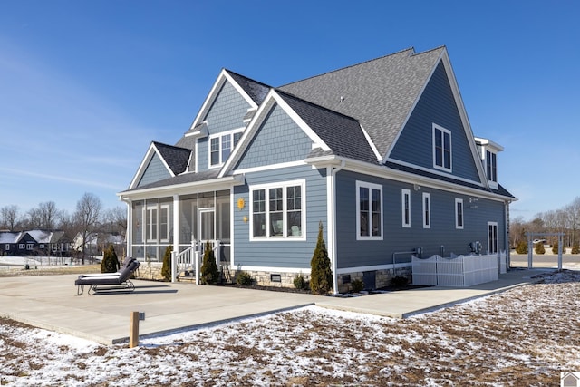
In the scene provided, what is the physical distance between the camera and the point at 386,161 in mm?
14906

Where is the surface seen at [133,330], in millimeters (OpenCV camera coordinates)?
(-2348, 2056, 6930)

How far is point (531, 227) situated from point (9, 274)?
2738 inches

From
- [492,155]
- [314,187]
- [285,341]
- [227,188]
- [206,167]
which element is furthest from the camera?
[492,155]

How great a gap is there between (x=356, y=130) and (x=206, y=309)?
8.46m

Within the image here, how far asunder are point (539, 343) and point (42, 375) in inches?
287

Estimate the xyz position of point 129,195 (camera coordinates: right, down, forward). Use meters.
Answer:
(-6.98, 0.08, 20.02)

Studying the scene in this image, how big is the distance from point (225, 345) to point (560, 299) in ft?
32.6

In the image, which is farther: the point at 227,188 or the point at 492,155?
the point at 492,155

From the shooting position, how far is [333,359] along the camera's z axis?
6410mm

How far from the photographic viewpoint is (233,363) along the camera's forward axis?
618 cm

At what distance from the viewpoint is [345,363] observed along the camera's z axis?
20.4ft

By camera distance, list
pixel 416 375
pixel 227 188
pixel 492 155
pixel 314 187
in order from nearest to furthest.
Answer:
pixel 416 375 → pixel 314 187 → pixel 227 188 → pixel 492 155

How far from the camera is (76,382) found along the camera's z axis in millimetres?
5500

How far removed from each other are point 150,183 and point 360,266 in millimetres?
11114

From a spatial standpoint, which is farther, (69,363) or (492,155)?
(492,155)

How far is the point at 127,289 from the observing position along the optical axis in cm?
1484

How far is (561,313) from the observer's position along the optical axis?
33.9 ft

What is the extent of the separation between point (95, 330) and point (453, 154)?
16046 millimetres

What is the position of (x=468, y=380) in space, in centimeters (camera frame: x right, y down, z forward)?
(216, 226, 557)

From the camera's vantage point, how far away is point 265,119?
14695 mm

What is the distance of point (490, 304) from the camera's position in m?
11.5

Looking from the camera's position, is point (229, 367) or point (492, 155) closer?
point (229, 367)
